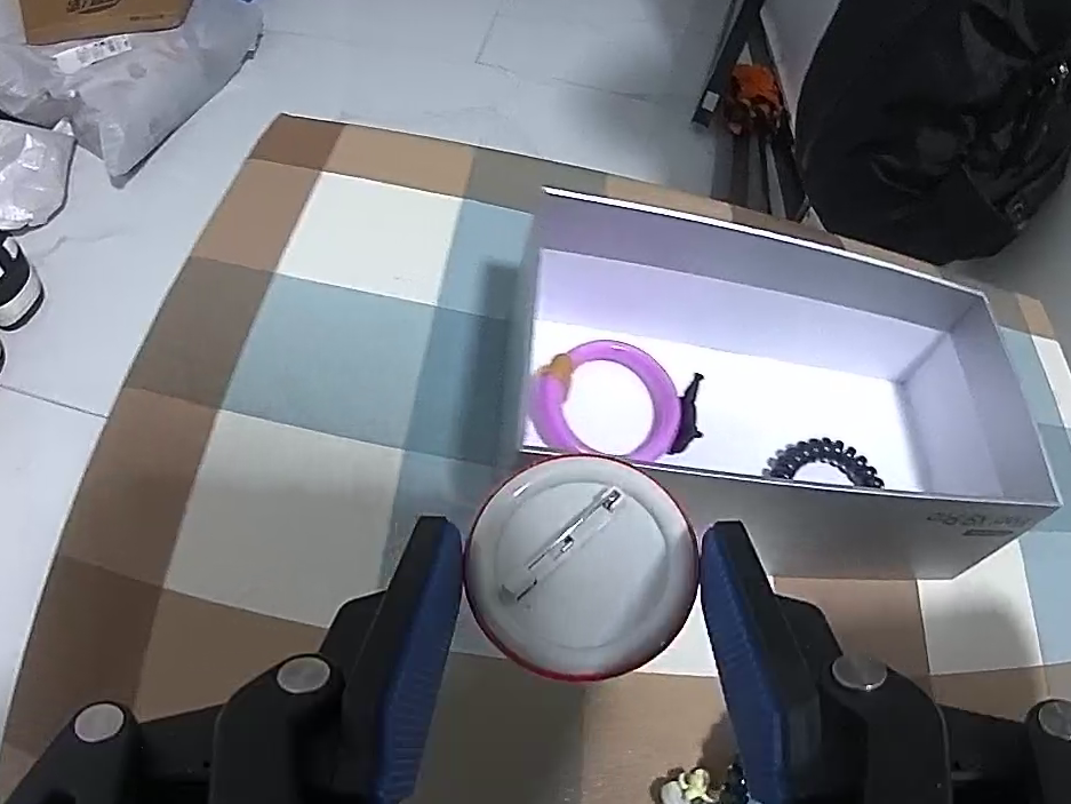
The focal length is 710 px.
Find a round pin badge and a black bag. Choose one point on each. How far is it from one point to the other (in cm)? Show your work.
Round pin badge: pixel (580, 563), depth ≈ 12.3 cm
Black bag: pixel (1002, 37), depth ≈ 37.6 cm
Offset in the image plane ≈ 38.9 cm
Depth offset = 37.6 − 12.3 = 25.3 cm
Distance = √(offset in the image plane² + depth offset²) = √(38.9² + 25.3²) = 46.4 cm
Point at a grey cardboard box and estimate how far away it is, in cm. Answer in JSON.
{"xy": [989, 390], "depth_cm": 23.6}
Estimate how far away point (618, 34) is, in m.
1.285
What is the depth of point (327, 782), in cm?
6.4
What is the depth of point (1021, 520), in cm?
19.6
